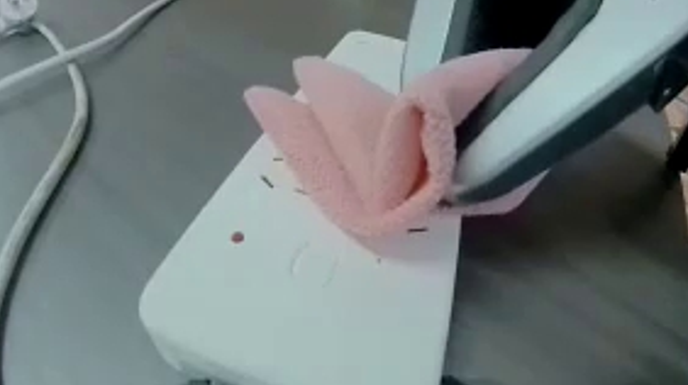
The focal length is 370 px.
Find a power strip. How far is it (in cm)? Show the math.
Pixel: (269, 303)
Edge pixels: (182, 237), (445, 349)
Span in the image = sqrt((445 - 182)^2 + (349 - 237)^2) = 286 px
Physical span ≈ 8.3 cm
Depth = focal length * physical span / span in the image = 370 * 8.3 / 286 = 10.7 cm
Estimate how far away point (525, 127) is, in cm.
9.6
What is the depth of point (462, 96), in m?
0.097
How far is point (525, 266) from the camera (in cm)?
15.3
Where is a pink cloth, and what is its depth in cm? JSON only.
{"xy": [367, 132], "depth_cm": 12.2}
